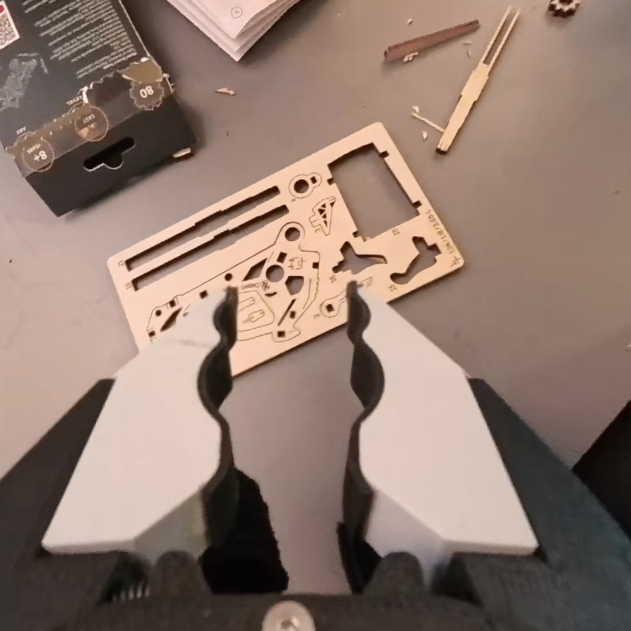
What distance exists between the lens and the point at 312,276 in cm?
21.6

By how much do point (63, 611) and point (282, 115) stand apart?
0.809 feet

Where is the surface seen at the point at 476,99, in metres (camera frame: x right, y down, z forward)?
(0.082, -0.112, 0.232)

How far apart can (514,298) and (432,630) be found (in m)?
0.186

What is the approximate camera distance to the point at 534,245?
21.5 centimetres

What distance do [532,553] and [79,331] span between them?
0.755 ft

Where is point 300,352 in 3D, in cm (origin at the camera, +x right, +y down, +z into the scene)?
(-0.9, 1.9, 21.2)

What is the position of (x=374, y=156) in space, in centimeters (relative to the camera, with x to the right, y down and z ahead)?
(3.0, -8.4, 23.4)

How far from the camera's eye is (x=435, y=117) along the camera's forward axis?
23.7cm

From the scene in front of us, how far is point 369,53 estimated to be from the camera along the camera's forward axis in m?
0.251

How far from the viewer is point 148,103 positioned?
0.745 ft

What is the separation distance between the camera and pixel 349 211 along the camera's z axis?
0.227 m

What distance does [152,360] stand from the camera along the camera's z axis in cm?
9.6

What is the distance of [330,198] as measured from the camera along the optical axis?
225mm

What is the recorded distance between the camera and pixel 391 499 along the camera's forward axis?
0.067 metres
